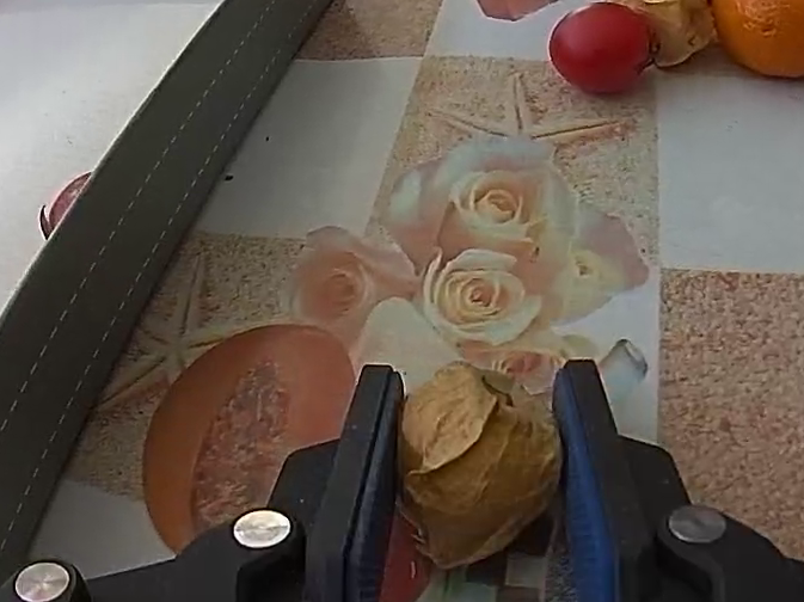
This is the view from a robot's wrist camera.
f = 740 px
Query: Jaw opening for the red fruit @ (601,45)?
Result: Around 2.3 cm, I'd say.
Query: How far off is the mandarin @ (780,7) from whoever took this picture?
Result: Around 16.8 cm.
